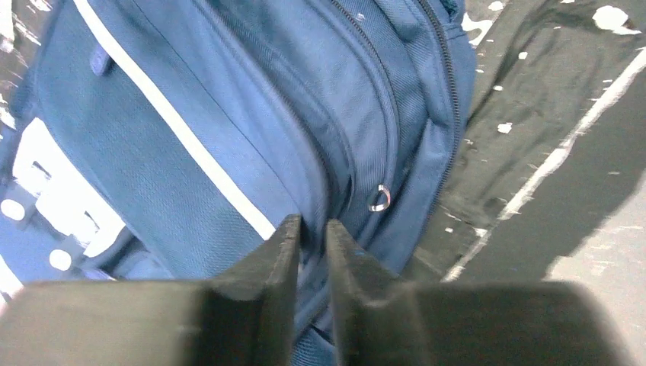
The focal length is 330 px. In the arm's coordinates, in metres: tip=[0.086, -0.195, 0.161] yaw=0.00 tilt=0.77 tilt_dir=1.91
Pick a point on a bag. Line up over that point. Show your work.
Bag: pixel (236, 113)
Where the gripper would land: (316, 221)
Offset right in the image ≈ -0.051 m
Offset up in the image ≈ 0.051 m
Image right, in the arm's axes = (cos(yaw), sin(yaw)) = (cos(0.00), sin(0.00)) = (1.000, 0.000)
Image up, in the arm's axes = (-sin(yaw), cos(yaw)) = (0.000, 1.000)
Move = offset right × image right + offset up × image up = -0.051 × (1.000, 0.000) + 0.051 × (0.000, 1.000) = (-0.051, 0.051) m
Target = tip + move = (0.086, -0.195) + (-0.051, 0.051) = (0.035, -0.144) m
Distance to move = √((-0.051)² + 0.051²) = 0.072 m
Already lined up (within 0.02 m)? 0.072 ≥ 0.02, so no
